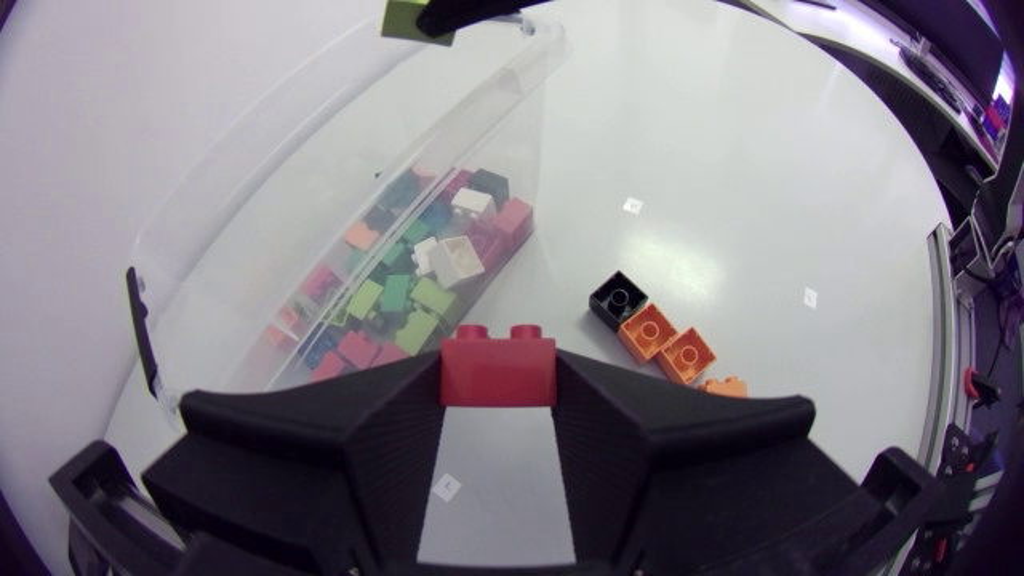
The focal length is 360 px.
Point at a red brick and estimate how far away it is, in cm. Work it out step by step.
Position in the image: (496, 362)
Endpoints: (498, 338), (498, 407)
Apparent size = 407 - 338 = 69 px
Real size: about 1.9 cm
Distance = focal length * real size / apparent size = 360 * 1.9 / 69 = 9.9 cm
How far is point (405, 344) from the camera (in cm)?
21.8
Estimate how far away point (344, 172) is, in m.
0.290
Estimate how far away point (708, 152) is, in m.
0.336
